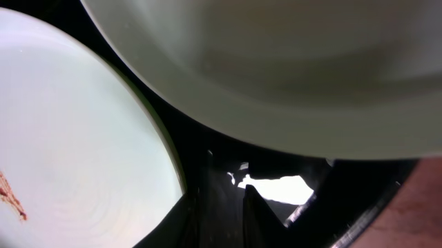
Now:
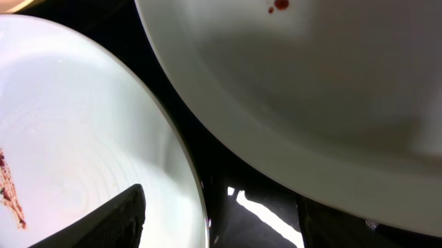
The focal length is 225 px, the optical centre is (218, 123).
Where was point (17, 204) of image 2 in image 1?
[14, 198]
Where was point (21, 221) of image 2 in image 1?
[21, 213]
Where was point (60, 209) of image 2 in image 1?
[54, 197]
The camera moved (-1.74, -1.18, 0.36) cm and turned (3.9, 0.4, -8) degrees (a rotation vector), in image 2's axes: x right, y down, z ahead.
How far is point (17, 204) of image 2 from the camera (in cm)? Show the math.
Same point in image 1: (14, 198)
Lens distortion: small
Corrected for the turn = (14, 198) rotated by (-3.9, -0.4, 8) degrees = (-3, 186)
Shift in x = -3 - 17 = -20 px
Pixels from centre = -3 - 218 = -221 px
Depth = (focal length * move right - pixels from centre * move ahead) / shift = (225 * (-1.74) - (-221) * 0.36) / (-20) = (-391.5 - (-79.56)) / (-20) = -311.94 / (-20) = 15.6 cm
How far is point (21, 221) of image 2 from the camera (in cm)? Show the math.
Same point in image 1: (21, 213)
Lens distortion: small
Corrected for the turn = (21, 213) rotated by (-3.9, -0.4, 8) degrees = (1, 202)
Shift in x = 1 - 21 = -20 px
Pixels from centre = 1 - 218 = -217 px
Depth = (focal length * move right - pixels from centre * move ahead) / shift = (225 * (-1.74) - (-217) * 0.36) / (-20) = (-391.5 - (-78.12)) / (-20) = -313.38 / (-20) = 15.7 cm
